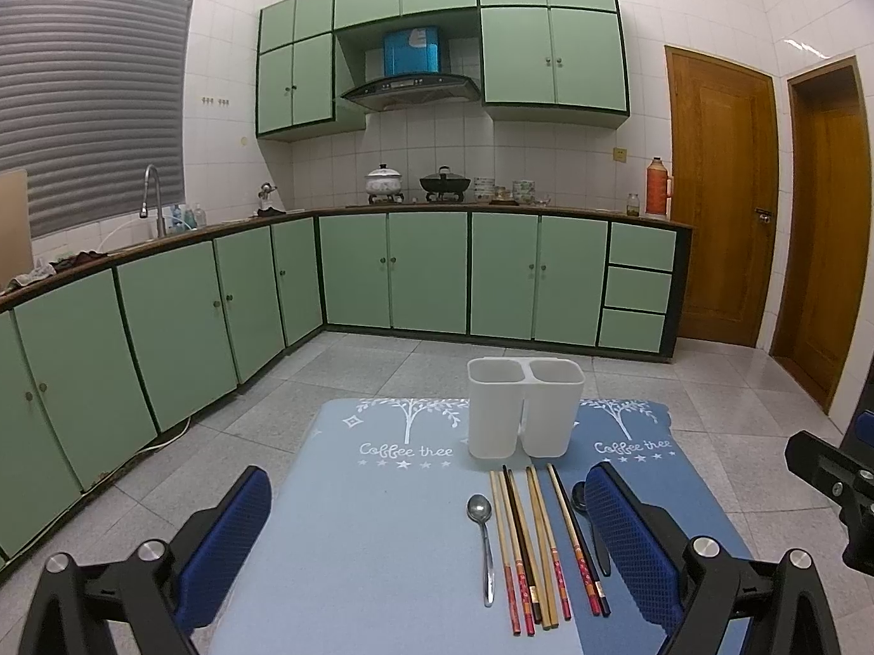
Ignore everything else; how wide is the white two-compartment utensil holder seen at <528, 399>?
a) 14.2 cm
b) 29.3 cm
a) 14.2 cm
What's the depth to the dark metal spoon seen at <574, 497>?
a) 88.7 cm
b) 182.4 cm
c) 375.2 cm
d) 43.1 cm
d) 43.1 cm
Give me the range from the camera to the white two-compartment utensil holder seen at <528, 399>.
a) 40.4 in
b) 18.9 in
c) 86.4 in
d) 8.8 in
b) 18.9 in
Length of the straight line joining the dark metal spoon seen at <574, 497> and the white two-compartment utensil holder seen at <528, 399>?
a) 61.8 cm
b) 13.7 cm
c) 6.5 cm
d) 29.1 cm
b) 13.7 cm
